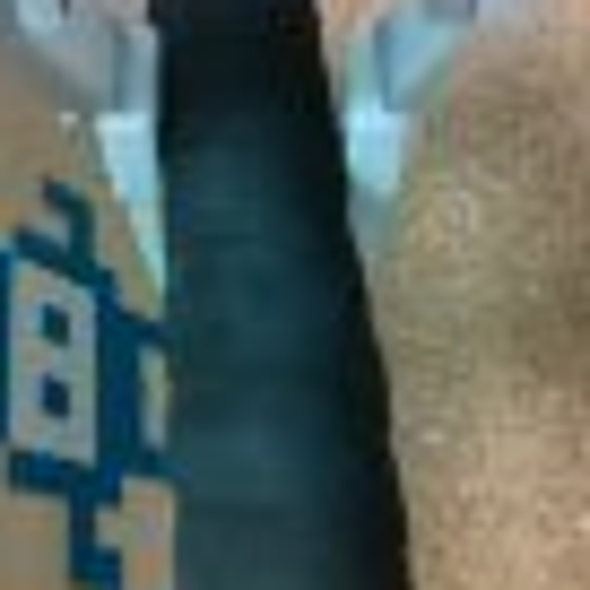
**Question:** The surface at column 30, row 446 — depth? I need it in centimetres. Leave out the unit.
**Answer:** 15.2

**Question:** The surface at column 412, row 247 — depth? I need it in centimetres. Leave out the unit.
**Answer:** 29.4

**Question:** The surface at column 143, row 290 — depth? I need it in centimetres. Leave out the unit.
**Answer:** 18.8

**Question:** The surface at column 559, row 134 — depth? I need it in centimetres. Leave out the unit.
**Answer:** 27.9

**Question:** The surface at column 108, row 368 — depth? I need it in centimetres. Leave out the unit.
**Answer:** 17.4

**Question:** The surface at column 429, row 524 — depth? I need it in centimetres. Leave out the unit.
**Answer:** 26.4

**Question:** Report the depth value at the surface at column 429, row 273. I need it in centimetres. Leave out the unit.
**Answer:** 28.8

**Question:** Estimate the distance that separates the surface at column 108, row 368 and the surface at column 30, row 446. I need it in centimetres. Leave out the unit.
**Answer:** 2.6

